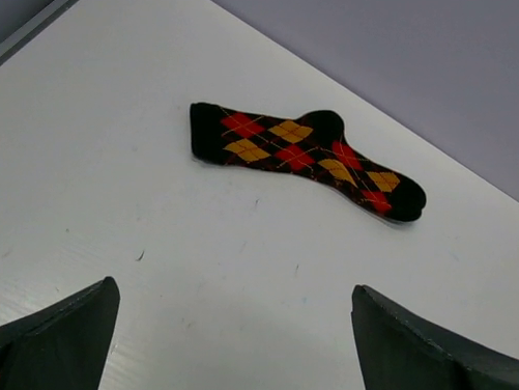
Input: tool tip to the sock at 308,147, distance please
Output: Looks like 39 cm.
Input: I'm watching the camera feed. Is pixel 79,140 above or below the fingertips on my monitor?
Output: In the image, pixel 79,140 is above the fingertips.
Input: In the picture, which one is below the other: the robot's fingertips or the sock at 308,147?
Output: The robot's fingertips appear below the sock at 308,147 in the picture.
